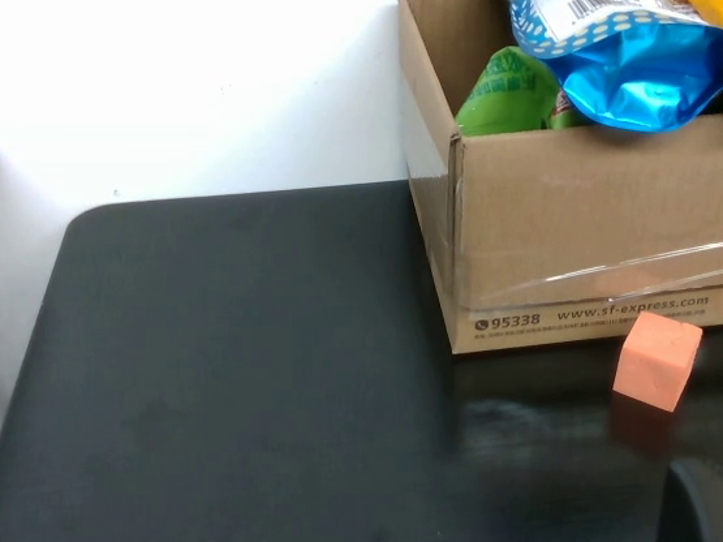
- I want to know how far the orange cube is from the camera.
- approx. 17.4 in
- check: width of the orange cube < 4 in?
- yes
